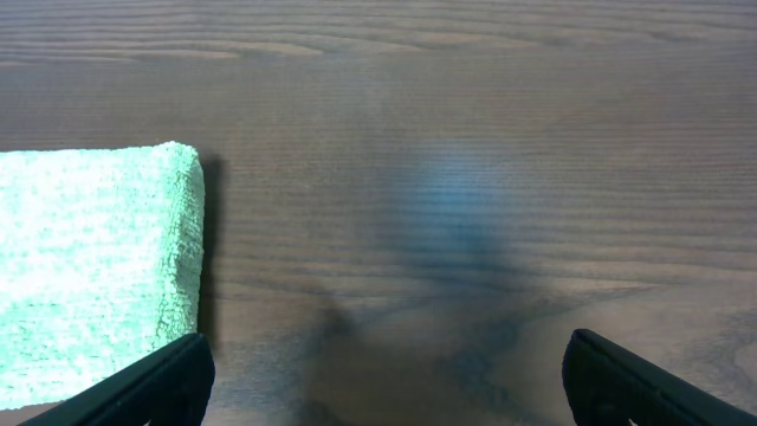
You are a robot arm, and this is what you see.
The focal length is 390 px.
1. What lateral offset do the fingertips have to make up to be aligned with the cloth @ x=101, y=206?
Left by 12.4 cm
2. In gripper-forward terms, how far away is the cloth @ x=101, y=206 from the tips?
8.2 cm
